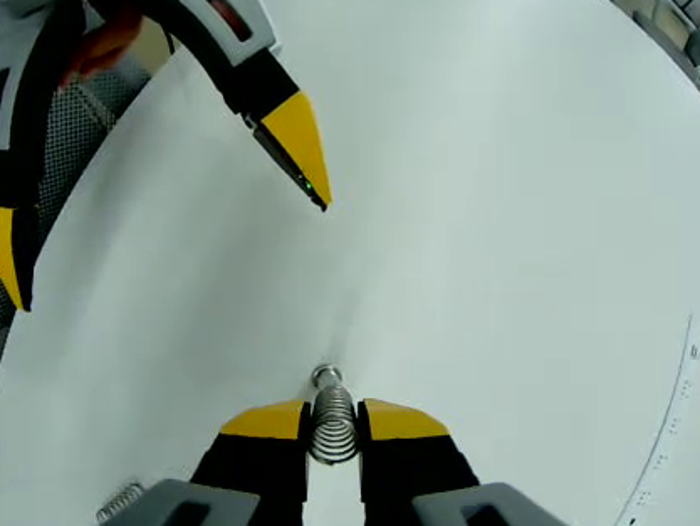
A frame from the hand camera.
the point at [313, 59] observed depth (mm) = 240
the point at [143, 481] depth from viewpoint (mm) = 178
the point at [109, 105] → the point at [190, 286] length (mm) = 181
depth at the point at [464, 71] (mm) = 257
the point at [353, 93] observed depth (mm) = 239
